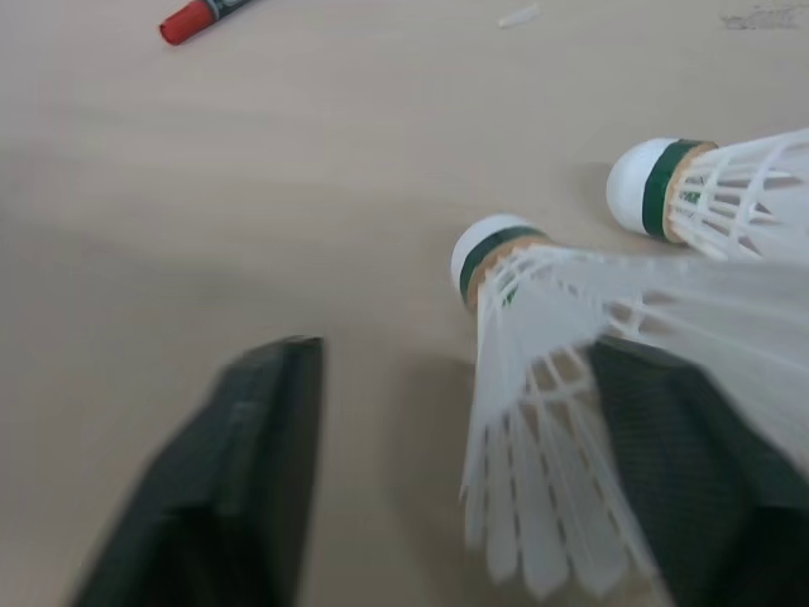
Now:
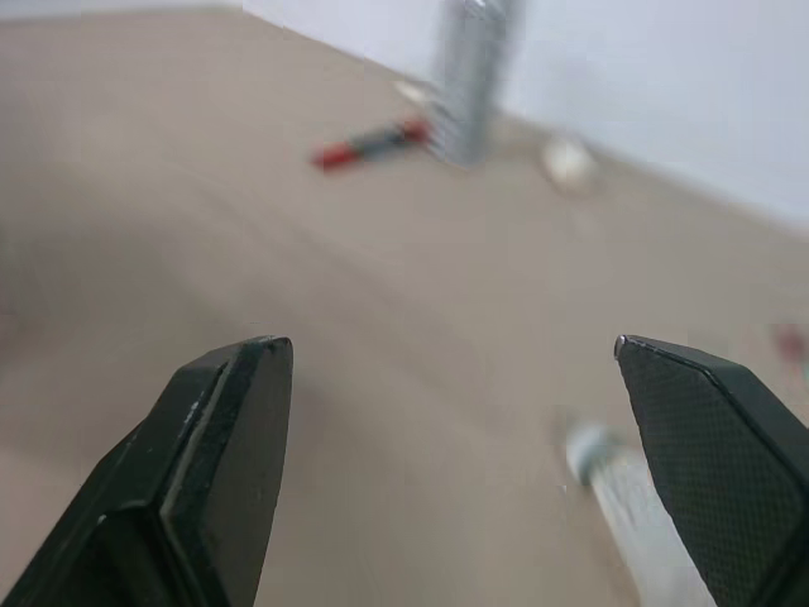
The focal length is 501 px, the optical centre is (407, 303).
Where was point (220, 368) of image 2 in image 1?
on the gripper
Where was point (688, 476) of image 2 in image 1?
on the gripper
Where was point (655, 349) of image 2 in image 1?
on the gripper
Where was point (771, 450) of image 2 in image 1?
on the gripper
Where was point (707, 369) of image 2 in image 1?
on the gripper
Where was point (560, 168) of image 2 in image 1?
out of view
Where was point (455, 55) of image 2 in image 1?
out of view
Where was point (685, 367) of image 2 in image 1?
on the gripper
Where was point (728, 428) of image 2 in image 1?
on the gripper
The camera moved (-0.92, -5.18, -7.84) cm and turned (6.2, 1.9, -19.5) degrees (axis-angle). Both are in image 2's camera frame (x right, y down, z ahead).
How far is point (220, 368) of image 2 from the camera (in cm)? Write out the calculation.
Match in image 1: it moves with the camera, so can't triangulate
Depth by eye ≈ 7.4 cm
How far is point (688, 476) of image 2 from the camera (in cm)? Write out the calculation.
Match in image 1: it moves with the camera, so can't triangulate
Depth by eye ≈ 7.8 cm
